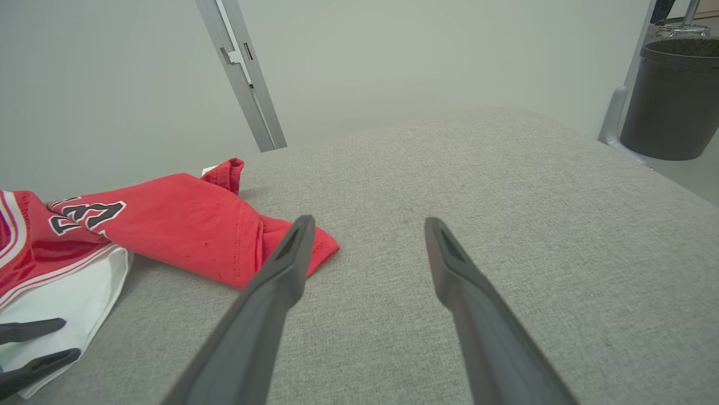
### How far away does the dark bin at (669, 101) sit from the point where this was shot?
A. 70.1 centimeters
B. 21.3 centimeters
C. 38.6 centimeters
A.

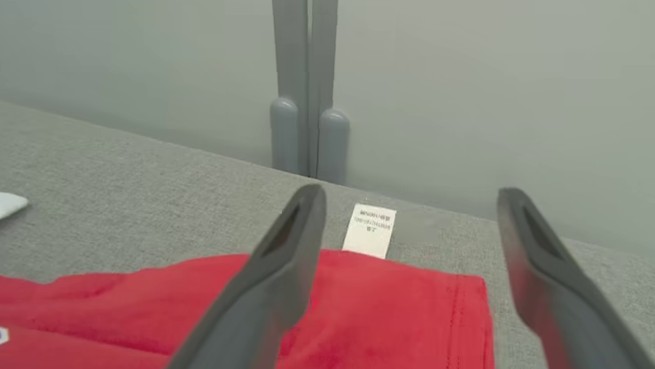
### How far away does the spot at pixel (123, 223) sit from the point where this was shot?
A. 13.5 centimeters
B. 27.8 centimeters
B.

